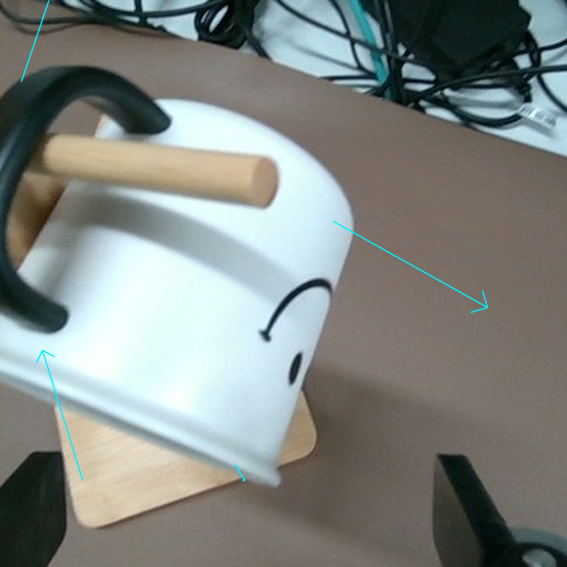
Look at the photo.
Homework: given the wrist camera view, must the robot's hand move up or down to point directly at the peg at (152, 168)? up
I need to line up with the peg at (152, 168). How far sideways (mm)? 15 millimetres to the left
